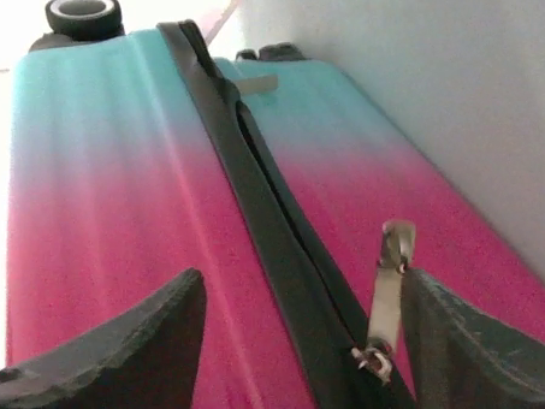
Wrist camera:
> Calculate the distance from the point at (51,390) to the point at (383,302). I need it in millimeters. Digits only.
104
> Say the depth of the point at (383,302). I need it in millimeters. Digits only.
149
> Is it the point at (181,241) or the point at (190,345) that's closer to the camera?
point at (190,345)
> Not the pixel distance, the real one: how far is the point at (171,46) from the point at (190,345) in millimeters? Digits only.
233
